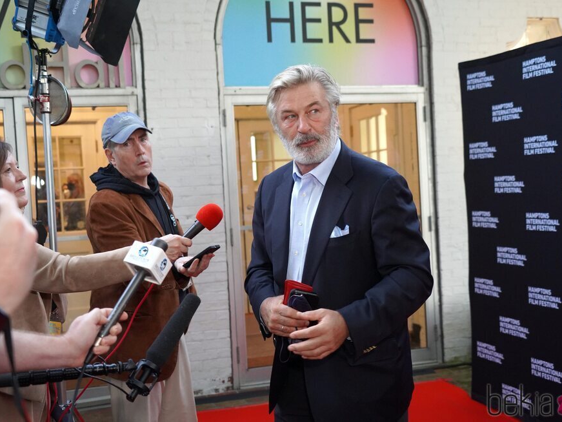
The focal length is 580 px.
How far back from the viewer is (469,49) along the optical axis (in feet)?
16.1

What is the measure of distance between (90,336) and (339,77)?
3.87 metres

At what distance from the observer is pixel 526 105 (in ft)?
11.0

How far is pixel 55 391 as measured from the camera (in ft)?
6.93

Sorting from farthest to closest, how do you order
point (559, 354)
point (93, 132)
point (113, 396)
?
point (93, 132) → point (559, 354) → point (113, 396)

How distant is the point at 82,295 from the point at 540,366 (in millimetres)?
3144

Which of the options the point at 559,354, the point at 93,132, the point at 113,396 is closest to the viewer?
the point at 113,396

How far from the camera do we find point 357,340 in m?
1.74

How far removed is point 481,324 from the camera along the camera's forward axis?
3817 mm

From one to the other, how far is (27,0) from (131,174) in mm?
941

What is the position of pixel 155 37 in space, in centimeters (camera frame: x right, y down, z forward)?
(-93, -128, 430)

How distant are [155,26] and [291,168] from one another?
2629 mm

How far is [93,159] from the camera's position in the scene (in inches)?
170

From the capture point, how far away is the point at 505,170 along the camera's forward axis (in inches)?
141

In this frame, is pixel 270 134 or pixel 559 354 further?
pixel 270 134

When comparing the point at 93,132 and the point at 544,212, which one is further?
the point at 93,132

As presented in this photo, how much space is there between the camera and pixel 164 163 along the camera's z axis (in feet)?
14.2

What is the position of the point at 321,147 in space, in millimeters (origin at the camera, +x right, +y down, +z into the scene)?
(136, -217, 1985)

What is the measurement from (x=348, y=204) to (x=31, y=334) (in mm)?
994

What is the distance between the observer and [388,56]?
489cm

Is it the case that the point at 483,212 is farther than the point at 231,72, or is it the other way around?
the point at 231,72

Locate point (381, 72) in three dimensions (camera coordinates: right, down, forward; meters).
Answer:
(0.84, -1.16, 4.88)

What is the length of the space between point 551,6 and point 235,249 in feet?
11.4
